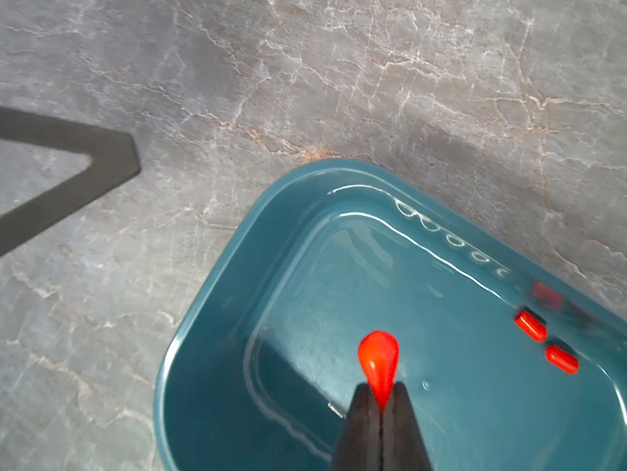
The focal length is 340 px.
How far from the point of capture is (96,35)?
27.3 centimetres

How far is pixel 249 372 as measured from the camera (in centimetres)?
22.4

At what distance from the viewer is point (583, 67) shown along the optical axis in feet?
0.59

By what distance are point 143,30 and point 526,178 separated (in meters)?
0.28

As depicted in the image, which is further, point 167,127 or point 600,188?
point 167,127

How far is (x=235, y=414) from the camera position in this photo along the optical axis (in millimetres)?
212

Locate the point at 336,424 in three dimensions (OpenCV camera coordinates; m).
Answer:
(0.016, 0.106, 0.211)

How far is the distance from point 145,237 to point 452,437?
0.758ft

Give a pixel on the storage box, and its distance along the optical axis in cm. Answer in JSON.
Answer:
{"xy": [231, 297], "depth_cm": 18.4}

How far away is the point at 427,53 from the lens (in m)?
0.21

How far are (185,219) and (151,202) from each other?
0.094ft

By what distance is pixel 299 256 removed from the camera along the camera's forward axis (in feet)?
0.72

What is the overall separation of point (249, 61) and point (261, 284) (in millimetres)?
144

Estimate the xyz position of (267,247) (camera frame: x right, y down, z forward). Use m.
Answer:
(-0.023, 0.005, 0.188)

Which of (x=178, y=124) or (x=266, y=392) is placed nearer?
(x=266, y=392)

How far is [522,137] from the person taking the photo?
0.624 feet

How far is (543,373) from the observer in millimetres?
181

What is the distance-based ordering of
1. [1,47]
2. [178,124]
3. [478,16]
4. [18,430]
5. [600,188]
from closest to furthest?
[600,188] < [478,16] < [178,124] < [18,430] < [1,47]
